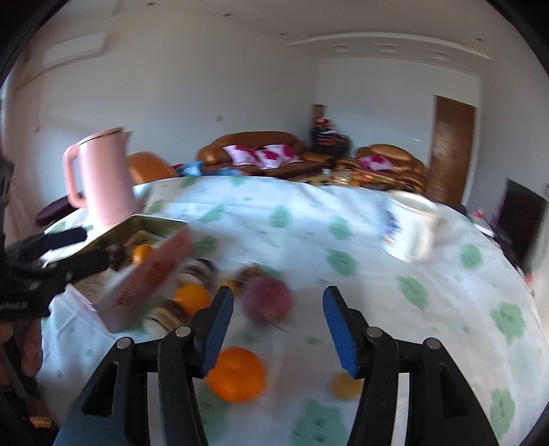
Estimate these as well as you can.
Q1. Is pulling the pink kettle to the left in the photo a way to move it away from the reddish purple fruit at 266,296?
A1. yes

Q2. After mirroring the image top-to-bottom, which would appear higher, the orange at 237,377 or the pink kettle?
A2. the orange

Q3. Assuming the lens faces north, is the orange at 237,377 west or east of the pink kettle?
A3. east

Q4. When painting this scene from back to front, would the pink kettle be painted after the reddish purple fruit at 266,296?
A4. no

Q5. To bring the orange at 237,377 horizontally closer to the small yellow-brown round fruit at 141,251, is moving it rightward in the image the wrong way?
A5. yes

Q6. Scrolling through this picture from its upper end, which of the reddish purple fruit at 266,296 or the pink kettle do you come across first?
A6. the pink kettle

